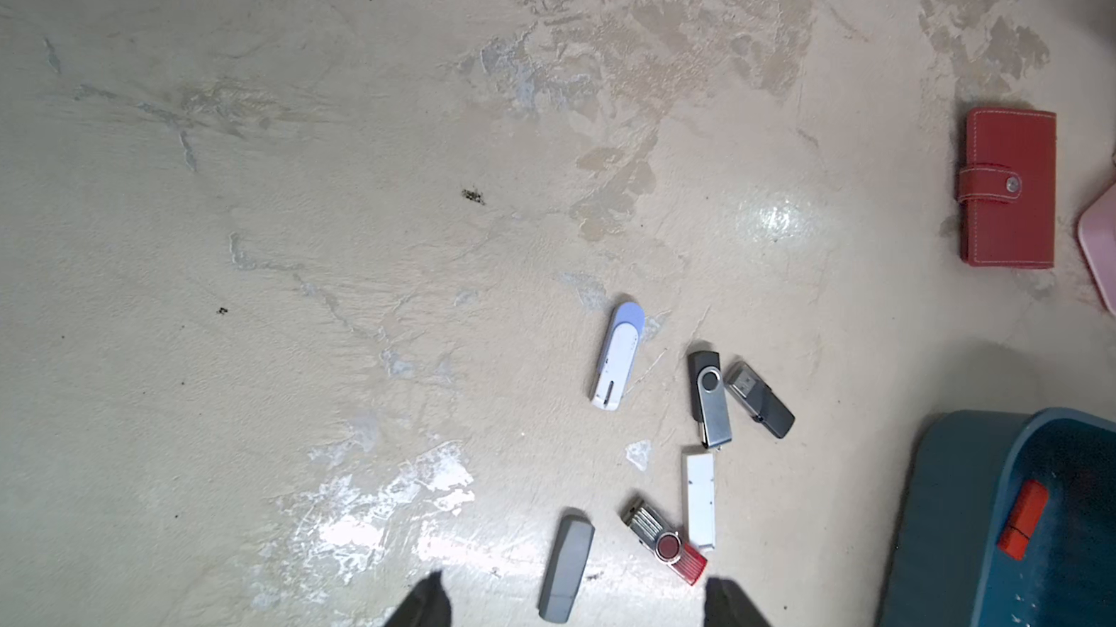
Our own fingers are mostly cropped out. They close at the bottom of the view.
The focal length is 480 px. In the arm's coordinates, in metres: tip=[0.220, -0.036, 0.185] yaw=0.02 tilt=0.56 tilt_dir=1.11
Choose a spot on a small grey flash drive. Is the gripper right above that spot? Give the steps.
Small grey flash drive: pixel (562, 580)
Where the gripper would land: (499, 441)
Offset right in the image ≈ 0.035 m
Offset up in the image ≈ -0.074 m
Image right, in the arm's axes = (cos(yaw), sin(yaw)) = (cos(0.02), sin(0.02)) = (1.000, 0.020)
Image up, in the arm's axes = (-sin(yaw), cos(yaw)) = (-0.020, 1.000)
Move = offset right × image right + offset up × image up = 0.035 × (1.000, 0.020) + (-0.074) × (-0.020, 1.000) = (0.036, -0.073) m
Goal = tip + move = (0.220, -0.036) + (0.036, -0.073) = (0.256, -0.109) m
Length of the move = √(0.036² + (-0.073)²) = 0.081 m
Lined up (within 0.02 m)? 0.081 ≥ 0.02, so no
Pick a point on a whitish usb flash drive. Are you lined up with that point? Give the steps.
Whitish usb flash drive: pixel (628, 320)
Where the gripper would land: (499, 441)
Offset right in the image ≈ 0.072 m
Offset up in the image ≈ 0.063 m
Image right, in the arm's axes = (cos(yaw), sin(yaw)) = (cos(0.02), sin(0.02)) = (1.000, 0.020)
Image up, in the arm's axes = (-sin(yaw), cos(yaw)) = (-0.020, 1.000)
Move = offset right × image right + offset up × image up = 0.072 × (1.000, 0.020) + 0.063 × (-0.020, 1.000) = (0.071, 0.064) m
Goal = tip + move = (0.220, -0.036) + (0.071, 0.064) = (0.291, 0.028) m
Length of the move = √(0.071² + 0.064²) = 0.096 m
Lined up (within 0.02 m)? 0.096 ≥ 0.02, so no
